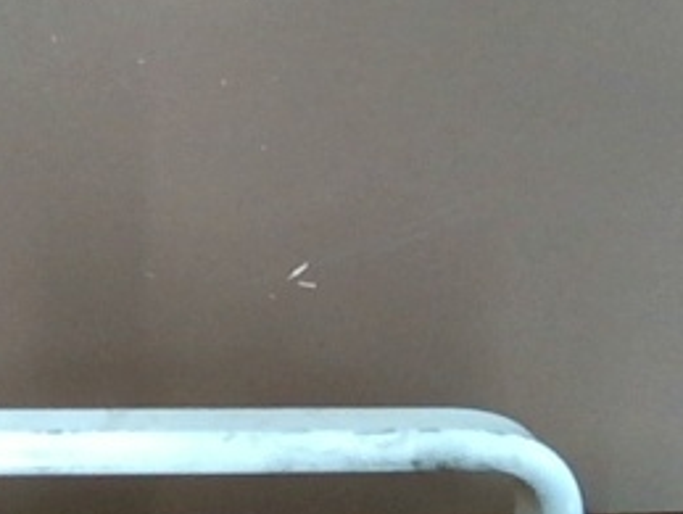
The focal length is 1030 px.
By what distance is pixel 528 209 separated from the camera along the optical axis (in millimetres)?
333

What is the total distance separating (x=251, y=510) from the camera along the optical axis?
336 millimetres

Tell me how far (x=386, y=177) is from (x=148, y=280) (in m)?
0.080

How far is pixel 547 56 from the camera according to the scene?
1.058 ft

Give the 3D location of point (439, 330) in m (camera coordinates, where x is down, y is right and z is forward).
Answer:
(0.024, 0.030, 0.336)

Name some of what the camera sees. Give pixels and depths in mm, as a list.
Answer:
- handle (72, 441): 168 mm

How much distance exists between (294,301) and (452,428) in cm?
14.6

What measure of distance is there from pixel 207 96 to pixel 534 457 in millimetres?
164

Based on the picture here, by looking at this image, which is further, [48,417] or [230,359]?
[230,359]

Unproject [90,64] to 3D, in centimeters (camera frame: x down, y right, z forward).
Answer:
(-5.7, -7.3, 29.2)

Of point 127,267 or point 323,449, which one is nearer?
point 323,449

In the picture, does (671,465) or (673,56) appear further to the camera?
(671,465)

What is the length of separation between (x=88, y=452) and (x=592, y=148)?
0.703 ft

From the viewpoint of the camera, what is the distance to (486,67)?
0.319m

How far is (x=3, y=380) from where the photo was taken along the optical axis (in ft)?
1.010

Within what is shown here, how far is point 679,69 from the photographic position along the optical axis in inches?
13.10

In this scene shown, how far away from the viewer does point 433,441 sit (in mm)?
177

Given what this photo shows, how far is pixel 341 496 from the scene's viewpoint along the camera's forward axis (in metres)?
0.342
